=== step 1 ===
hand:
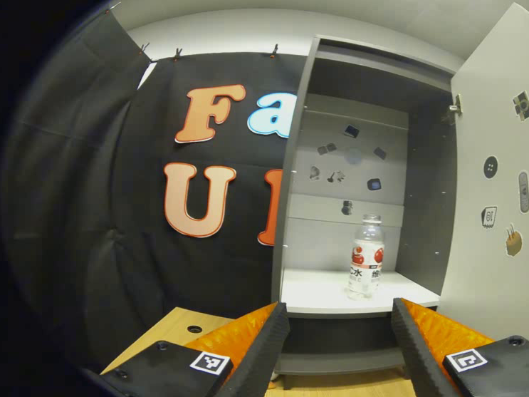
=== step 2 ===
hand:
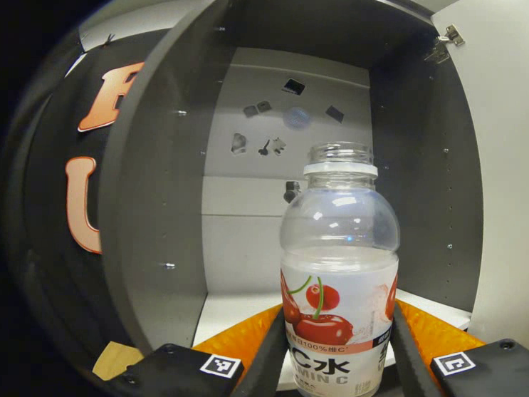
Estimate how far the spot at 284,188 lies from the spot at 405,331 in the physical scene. ~37.8 centimeters
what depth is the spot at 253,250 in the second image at ~42.5 centimeters
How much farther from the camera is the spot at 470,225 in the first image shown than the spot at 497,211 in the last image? 14.5 centimeters
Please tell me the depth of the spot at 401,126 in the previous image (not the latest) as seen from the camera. ~65.9 centimeters
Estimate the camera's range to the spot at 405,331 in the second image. ~8.1 centimeters
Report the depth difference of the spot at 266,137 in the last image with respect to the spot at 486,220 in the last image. ~27.3 centimeters
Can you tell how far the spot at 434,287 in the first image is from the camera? ~38.5 centimeters
